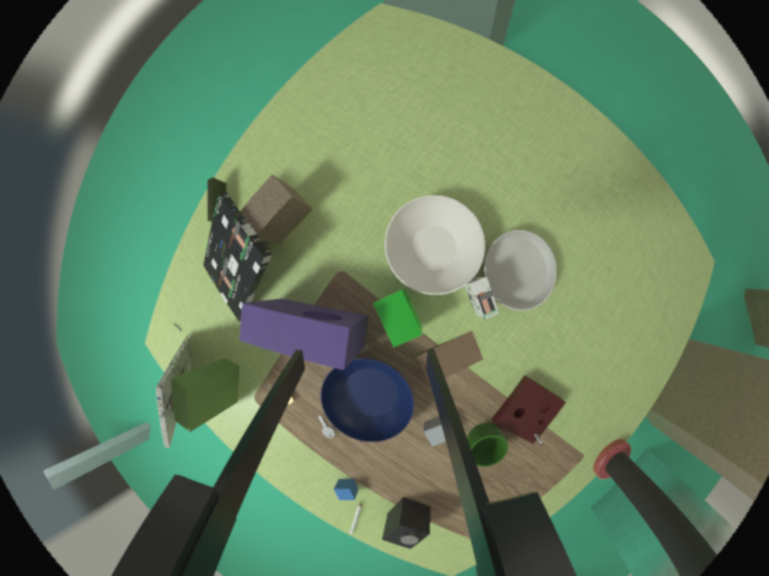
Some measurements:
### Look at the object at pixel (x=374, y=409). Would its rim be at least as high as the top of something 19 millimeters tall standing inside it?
Yes

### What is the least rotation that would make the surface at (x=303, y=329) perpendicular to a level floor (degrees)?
90

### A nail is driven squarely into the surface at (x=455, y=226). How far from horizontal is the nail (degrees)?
47

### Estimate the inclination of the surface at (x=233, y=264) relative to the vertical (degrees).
63

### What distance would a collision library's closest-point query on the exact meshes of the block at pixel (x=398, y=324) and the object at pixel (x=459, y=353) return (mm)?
33

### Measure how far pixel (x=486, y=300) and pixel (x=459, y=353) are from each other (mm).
99

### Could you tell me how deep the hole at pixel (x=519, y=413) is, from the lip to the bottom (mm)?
13

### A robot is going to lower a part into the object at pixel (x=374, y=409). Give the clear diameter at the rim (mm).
130

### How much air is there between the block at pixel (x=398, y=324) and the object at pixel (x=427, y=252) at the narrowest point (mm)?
6

